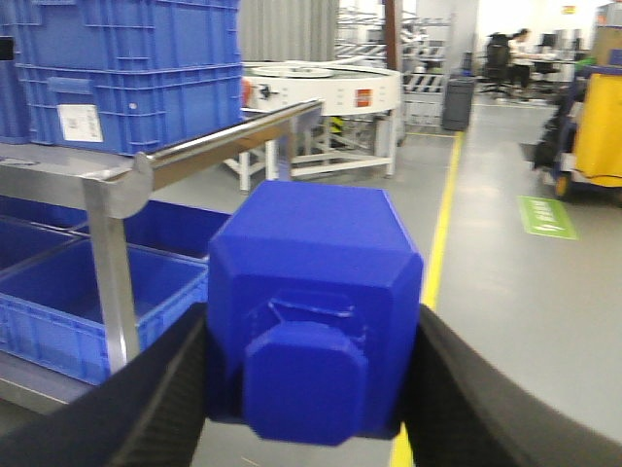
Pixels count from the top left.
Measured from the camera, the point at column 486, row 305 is 217.7 cm away.
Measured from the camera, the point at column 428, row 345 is 9.9 cm away.
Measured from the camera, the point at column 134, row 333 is 88.5 cm away.
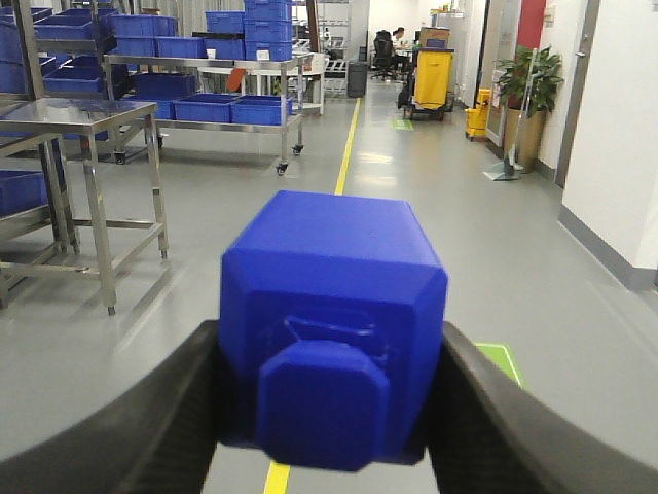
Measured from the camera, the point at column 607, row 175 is 271.7 cm away.
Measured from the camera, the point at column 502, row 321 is 212.8 cm away.
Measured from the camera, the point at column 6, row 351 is 184.1 cm away.
